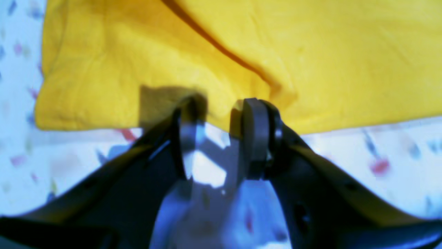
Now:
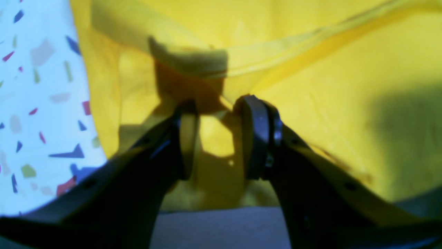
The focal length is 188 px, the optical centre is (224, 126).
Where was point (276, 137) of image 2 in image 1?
on the gripper
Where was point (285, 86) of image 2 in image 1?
hidden
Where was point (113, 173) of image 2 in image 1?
on the gripper
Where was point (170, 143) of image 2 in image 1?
on the gripper
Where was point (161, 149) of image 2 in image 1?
on the gripper
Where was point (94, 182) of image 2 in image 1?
on the gripper
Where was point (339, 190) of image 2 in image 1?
on the gripper
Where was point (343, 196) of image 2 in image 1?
on the gripper
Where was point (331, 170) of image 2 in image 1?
on the gripper
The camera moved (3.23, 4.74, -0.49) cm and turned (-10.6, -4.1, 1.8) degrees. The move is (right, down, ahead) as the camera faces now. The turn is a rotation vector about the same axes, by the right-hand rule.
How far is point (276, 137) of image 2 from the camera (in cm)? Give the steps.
In image 1: it moves with the camera, so can't triangulate
Depth ≈ 8.5 cm
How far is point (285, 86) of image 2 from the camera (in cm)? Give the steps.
In image 1: hidden, so can't triangulate
Depth ≈ 12.1 cm
